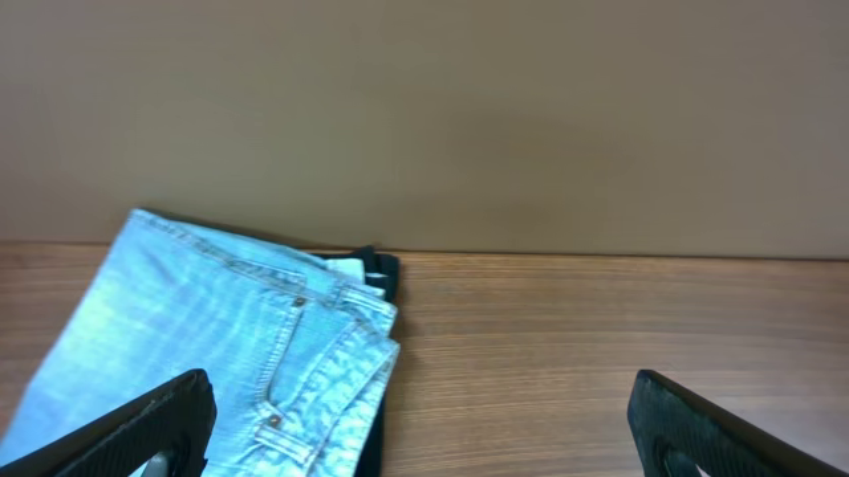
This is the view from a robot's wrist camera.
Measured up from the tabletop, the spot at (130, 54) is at 10.4 inches.
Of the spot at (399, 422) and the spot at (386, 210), the spot at (386, 210) is higher.
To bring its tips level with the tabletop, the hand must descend 13.2 inches.
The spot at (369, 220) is 3.0 inches above the tabletop.
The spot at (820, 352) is 0.0 inches above the tabletop.
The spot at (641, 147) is 7.8 inches above the tabletop.
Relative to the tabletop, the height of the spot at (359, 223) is 2.7 inches.
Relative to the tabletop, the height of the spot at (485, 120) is 8.6 inches.
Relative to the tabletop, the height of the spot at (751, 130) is 8.7 inches.
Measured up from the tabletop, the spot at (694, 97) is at 9.9 inches.
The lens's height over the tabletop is 17.1 inches.
